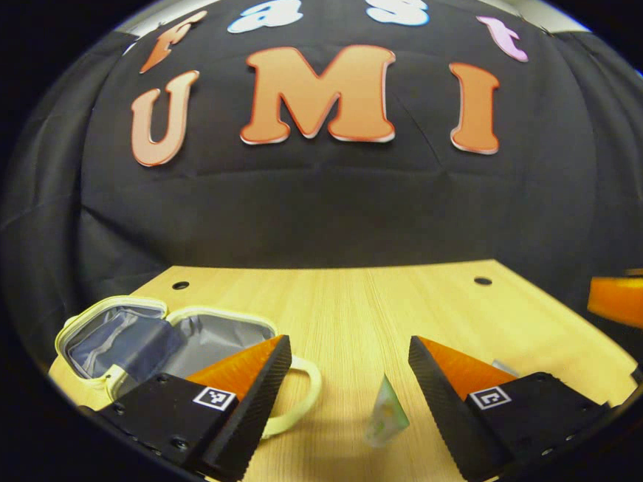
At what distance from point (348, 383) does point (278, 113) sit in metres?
0.64

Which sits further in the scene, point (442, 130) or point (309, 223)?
point (309, 223)

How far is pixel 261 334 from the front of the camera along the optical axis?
37.5 cm

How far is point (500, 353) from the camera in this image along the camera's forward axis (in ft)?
0.89

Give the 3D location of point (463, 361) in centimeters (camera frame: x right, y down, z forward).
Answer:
(7.1, 7.2, 9.0)

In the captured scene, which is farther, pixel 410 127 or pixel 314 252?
pixel 314 252

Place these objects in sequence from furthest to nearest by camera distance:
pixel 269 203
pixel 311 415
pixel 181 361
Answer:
pixel 269 203 → pixel 181 361 → pixel 311 415

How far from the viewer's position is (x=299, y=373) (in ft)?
1.02

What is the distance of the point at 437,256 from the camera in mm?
652

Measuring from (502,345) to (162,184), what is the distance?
0.98 metres

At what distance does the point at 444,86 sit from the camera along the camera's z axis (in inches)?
15.83

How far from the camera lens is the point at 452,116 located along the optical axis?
45.1 cm

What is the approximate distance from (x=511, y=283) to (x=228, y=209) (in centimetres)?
84.4

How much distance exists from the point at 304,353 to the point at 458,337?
11.05 inches

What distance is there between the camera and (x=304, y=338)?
40.6 centimetres

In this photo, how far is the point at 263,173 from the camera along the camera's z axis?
580 mm

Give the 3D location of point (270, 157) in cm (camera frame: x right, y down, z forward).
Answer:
(-13.4, -23.8, 55.7)

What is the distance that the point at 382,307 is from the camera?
486 mm

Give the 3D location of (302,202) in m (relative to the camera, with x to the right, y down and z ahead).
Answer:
(-0.052, -0.114, 0.612)

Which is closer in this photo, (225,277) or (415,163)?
(415,163)

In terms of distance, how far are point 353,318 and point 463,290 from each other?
0.976ft

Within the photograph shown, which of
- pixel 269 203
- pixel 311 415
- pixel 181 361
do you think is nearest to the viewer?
pixel 311 415

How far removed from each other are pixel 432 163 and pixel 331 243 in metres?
0.37
